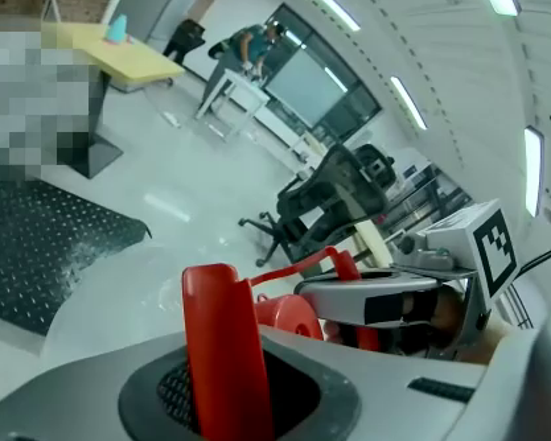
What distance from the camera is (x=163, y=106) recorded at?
197.6 centimetres

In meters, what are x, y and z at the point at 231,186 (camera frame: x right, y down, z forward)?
(-0.436, -0.349, 1.992)

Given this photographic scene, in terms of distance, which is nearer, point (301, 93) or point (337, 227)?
point (337, 227)

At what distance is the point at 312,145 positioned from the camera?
3.196 metres

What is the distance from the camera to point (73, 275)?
0.475 meters

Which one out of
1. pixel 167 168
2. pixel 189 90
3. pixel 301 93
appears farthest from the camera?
pixel 301 93

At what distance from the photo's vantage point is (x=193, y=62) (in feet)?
11.614

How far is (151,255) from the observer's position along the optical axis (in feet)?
3.071

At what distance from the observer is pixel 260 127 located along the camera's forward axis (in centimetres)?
452.4

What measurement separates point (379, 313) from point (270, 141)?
449.2 centimetres

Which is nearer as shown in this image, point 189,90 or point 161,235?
point 161,235

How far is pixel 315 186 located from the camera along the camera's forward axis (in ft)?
4.636

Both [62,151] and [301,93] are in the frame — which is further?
[301,93]

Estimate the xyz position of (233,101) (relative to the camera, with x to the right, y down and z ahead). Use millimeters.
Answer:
(-925, -2975, 4450)

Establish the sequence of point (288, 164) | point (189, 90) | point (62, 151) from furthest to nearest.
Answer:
point (288, 164) → point (189, 90) → point (62, 151)

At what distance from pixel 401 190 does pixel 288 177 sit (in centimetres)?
459.1

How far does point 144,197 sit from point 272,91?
15.283 ft

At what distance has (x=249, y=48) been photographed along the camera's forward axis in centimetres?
231.5

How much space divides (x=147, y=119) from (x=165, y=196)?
105.3 centimetres

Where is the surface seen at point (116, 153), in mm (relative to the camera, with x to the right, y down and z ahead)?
(-1105, -501, 1100)

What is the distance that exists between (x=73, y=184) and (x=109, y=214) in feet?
1.389

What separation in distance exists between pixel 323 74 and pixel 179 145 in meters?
4.486

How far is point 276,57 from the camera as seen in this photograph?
13.243 ft
